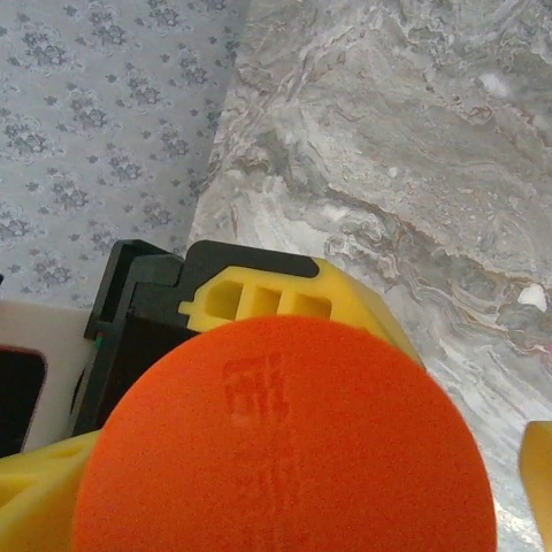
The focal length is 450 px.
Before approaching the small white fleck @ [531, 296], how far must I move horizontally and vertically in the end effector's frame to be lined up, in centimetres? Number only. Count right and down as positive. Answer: 15.2, 8.2
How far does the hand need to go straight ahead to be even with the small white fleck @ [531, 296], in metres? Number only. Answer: 0.222
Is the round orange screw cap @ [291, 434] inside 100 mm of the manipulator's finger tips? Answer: yep
